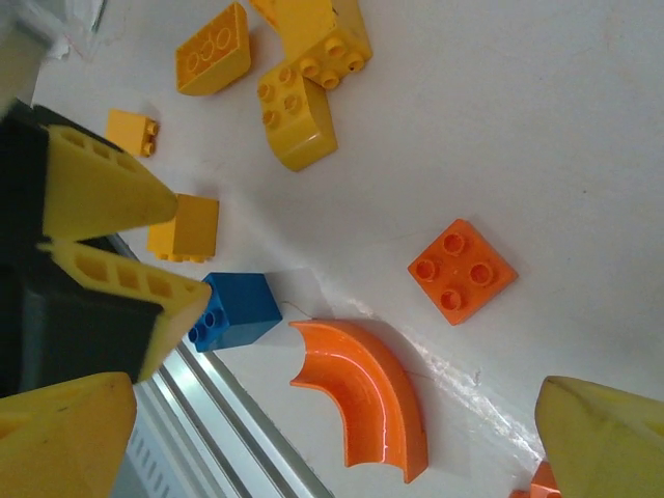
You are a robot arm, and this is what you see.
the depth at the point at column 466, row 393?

168 millimeters.

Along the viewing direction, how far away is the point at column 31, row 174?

166 millimeters.

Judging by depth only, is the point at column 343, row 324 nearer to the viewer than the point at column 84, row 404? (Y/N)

N.

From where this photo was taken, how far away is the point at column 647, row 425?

69 millimeters.

